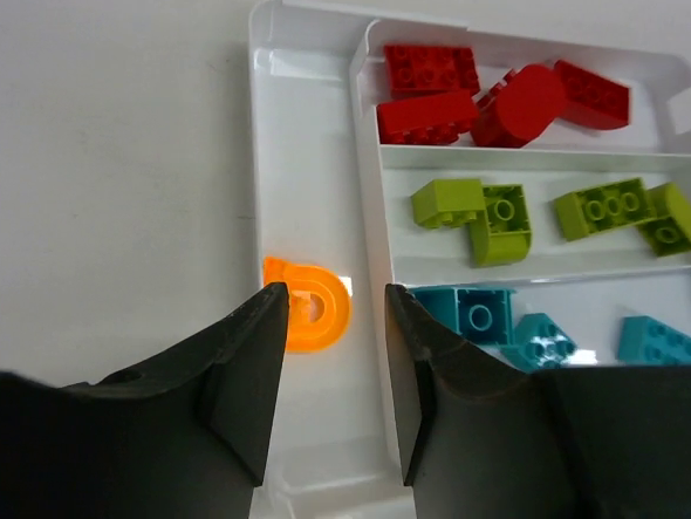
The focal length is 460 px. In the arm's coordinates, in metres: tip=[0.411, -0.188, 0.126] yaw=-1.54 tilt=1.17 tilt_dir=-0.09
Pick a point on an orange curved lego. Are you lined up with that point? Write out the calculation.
Orange curved lego: pixel (312, 284)
Going straight down, the gripper lands at: (295, 324)
Gap right in the image ~ 0.008 m
Gap up in the image ~ 0.022 m
Image right, in the arm's axes = (cos(yaw), sin(yaw)) = (cos(-1.54), sin(-1.54)) = (0.031, -1.000)
Image up, in the arm's axes = (-sin(yaw), cos(yaw)) = (1.000, 0.031)
Move = gap right * image right + gap up * image up = 0.008 * (0.031, -1.000) + 0.022 * (1.000, 0.031) = (0.022, -0.007) m
Target = tip + move = (0.411, -0.188) + (0.022, -0.007) = (0.433, -0.195) m
Length of the move = sqrt(0.022**2 + (-0.007)**2) = 0.023 m
Lined up (within 0.02 m)? 0.023 >= 0.02, so no
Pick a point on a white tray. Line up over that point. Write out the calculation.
White tray: pixel (316, 62)
Going straight down, the gripper lands at: (295, 324)
Gap right in the image ~ 0.007 m
Gap up in the image ~ 0.166 m
Image right, in the arm's axes = (cos(yaw), sin(yaw)) = (cos(-1.54), sin(-1.54)) = (0.031, -1.000)
Image up, in the arm's axes = (-sin(yaw), cos(yaw)) = (1.000, 0.031)
Move = gap right * image right + gap up * image up = 0.007 * (0.031, -1.000) + 0.166 * (1.000, 0.031) = (0.166, -0.002) m
Target = tip + move = (0.411, -0.188) + (0.166, -0.002) = (0.577, -0.190) m
Length of the move = sqrt(0.166**2 + (-0.002)**2) = 0.166 m
Lined up already (within 0.02 m)? 0.166 >= 0.02, so no
